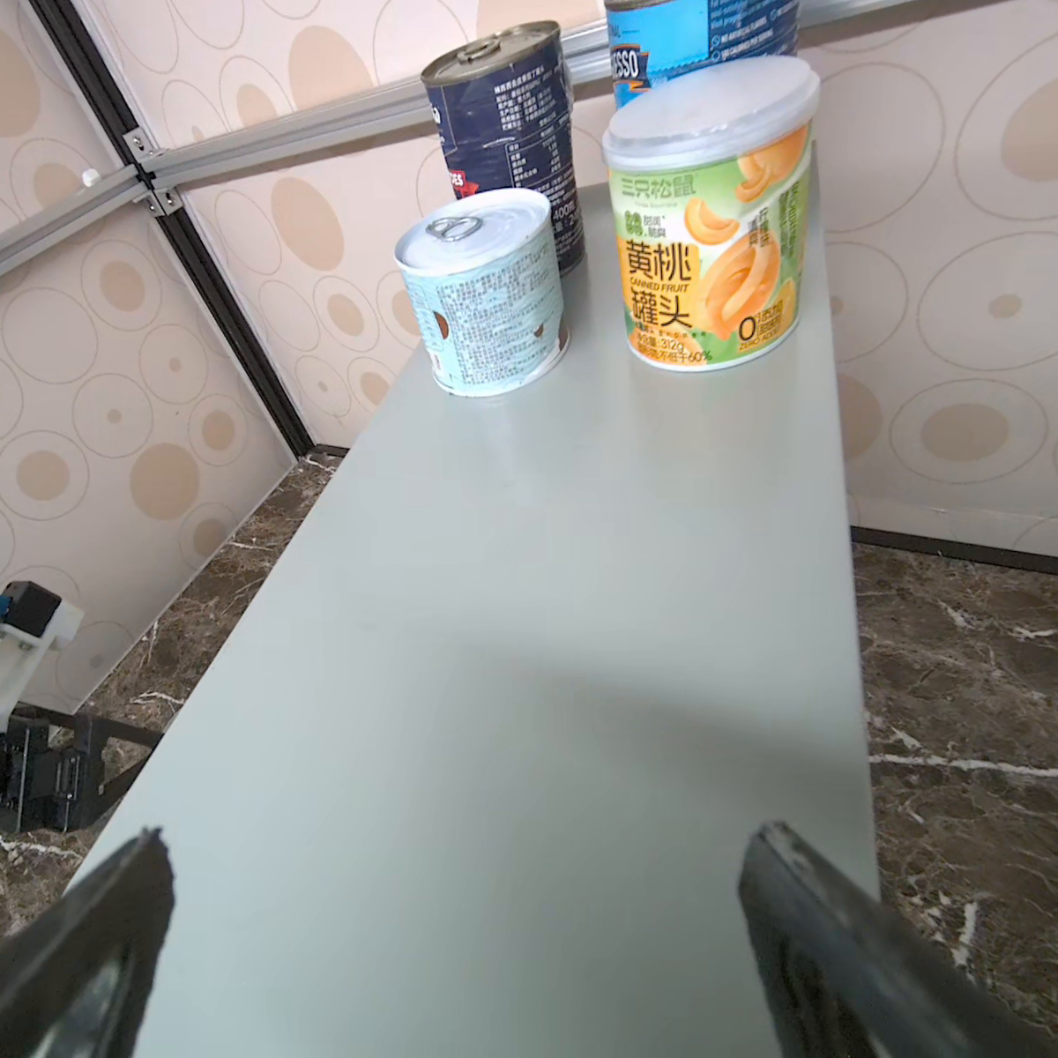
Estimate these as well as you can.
| width of the peach-orange can at [704, 145] | 3 inches |
